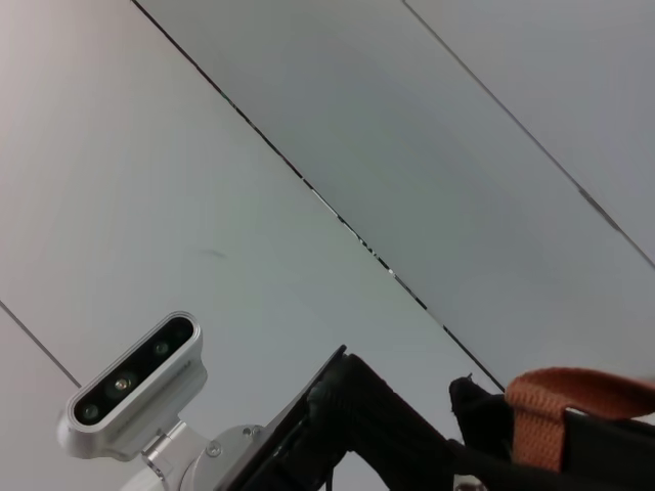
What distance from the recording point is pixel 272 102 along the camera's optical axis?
0.888m

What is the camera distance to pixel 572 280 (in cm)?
65.1

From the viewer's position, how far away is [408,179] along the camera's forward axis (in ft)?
2.501

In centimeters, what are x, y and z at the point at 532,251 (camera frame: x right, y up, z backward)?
(21.4, -0.4, -67.2)

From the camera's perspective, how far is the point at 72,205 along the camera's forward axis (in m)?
0.870

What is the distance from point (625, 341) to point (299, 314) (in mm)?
440

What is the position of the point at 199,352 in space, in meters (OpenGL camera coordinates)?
(-0.079, -0.061, -0.361)

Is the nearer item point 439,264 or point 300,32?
point 300,32

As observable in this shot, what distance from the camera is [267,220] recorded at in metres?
0.929

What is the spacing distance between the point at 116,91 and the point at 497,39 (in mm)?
603

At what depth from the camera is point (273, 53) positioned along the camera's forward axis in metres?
0.805

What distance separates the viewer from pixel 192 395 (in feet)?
1.205

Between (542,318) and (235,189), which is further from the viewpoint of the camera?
(235,189)

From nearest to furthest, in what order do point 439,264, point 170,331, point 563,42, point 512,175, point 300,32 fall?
point 170,331 → point 563,42 → point 512,175 → point 300,32 → point 439,264

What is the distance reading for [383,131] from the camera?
28.98 inches

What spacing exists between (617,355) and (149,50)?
2.511 feet

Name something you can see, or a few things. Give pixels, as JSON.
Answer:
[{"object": "orange strap", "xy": [558, 404]}]

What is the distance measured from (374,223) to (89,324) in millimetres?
415
